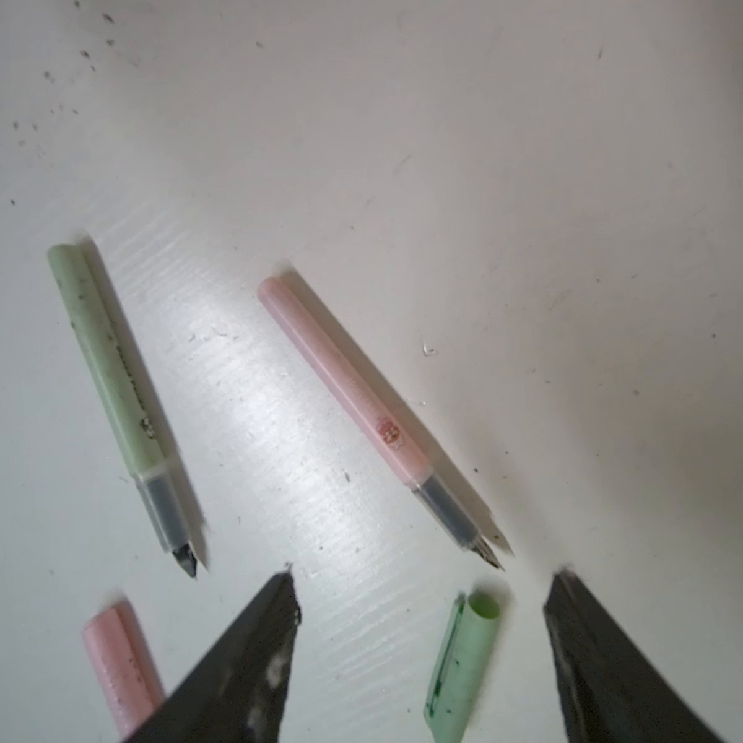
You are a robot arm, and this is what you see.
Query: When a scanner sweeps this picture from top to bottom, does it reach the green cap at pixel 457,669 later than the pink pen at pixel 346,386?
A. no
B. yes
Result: B. yes
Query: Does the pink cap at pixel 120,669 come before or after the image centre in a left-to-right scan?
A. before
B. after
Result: A. before
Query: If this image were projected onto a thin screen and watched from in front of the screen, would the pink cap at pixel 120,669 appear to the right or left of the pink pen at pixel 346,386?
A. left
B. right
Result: A. left
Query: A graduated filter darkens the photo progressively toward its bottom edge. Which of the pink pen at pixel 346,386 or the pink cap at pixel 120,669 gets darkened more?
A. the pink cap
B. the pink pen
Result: A. the pink cap
